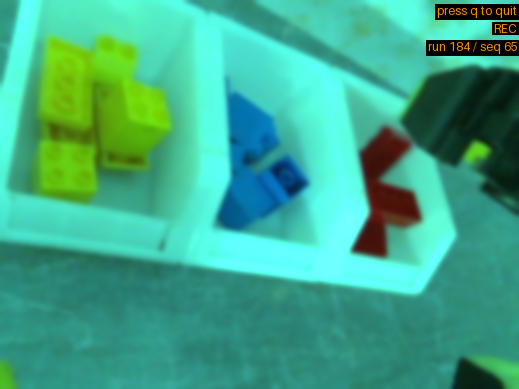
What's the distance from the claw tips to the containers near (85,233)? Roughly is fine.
Approx. 186 millimeters
